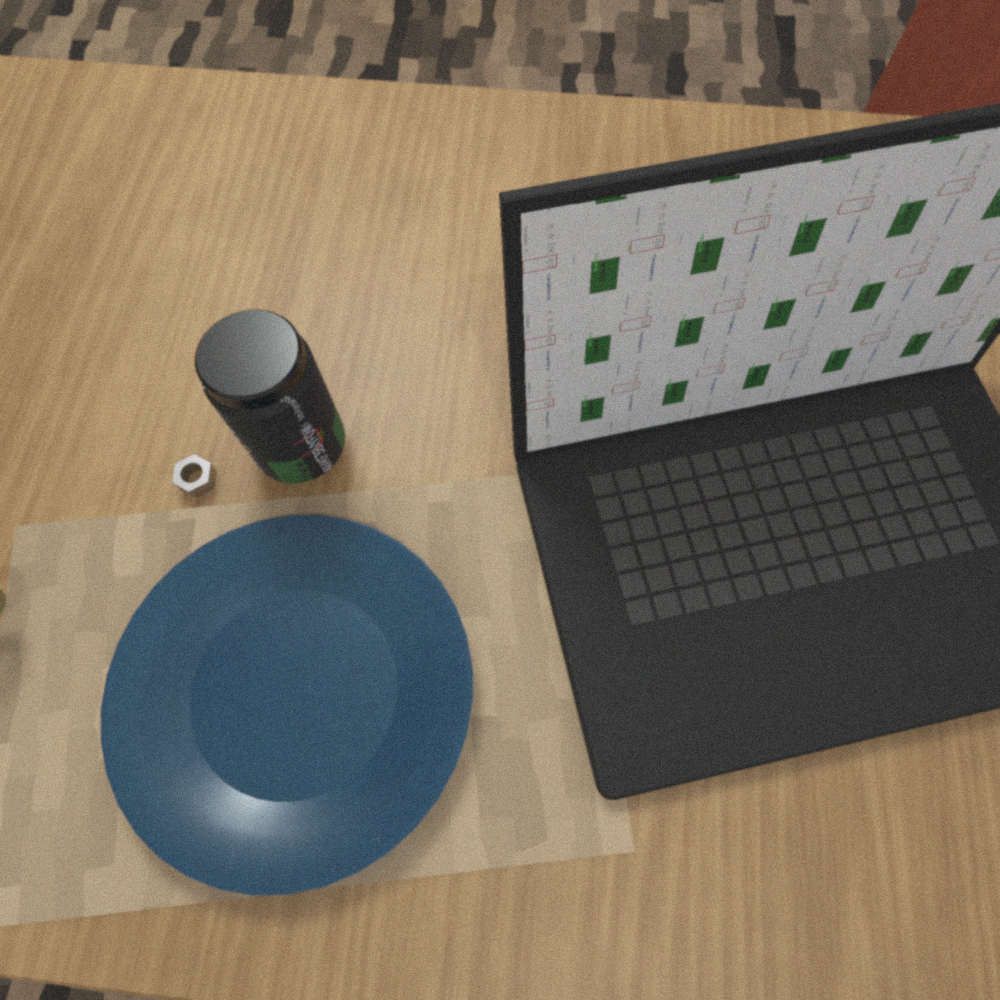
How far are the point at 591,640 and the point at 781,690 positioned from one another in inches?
4.92

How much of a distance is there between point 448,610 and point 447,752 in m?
0.090

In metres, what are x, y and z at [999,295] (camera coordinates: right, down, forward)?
(0.336, -0.137, 0.505)

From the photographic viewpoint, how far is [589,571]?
516 millimetres

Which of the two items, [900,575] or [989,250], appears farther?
[900,575]

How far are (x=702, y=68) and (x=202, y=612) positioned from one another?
65.42 inches

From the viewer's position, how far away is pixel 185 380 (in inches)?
23.33

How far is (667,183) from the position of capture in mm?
373

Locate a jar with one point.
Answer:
(271, 394)

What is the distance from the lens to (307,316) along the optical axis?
61.4 cm

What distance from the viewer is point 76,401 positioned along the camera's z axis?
587 millimetres

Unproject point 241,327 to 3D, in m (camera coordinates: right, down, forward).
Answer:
(-0.159, -0.106, 0.461)

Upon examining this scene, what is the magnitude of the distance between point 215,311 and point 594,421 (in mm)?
328

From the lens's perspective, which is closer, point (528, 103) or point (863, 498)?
point (863, 498)

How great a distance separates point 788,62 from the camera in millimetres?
1654

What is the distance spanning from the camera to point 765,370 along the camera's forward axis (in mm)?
520

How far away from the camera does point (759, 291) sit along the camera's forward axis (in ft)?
1.484

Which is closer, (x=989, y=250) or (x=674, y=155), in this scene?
(x=989, y=250)

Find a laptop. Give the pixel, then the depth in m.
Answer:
(764, 442), 0.552 m
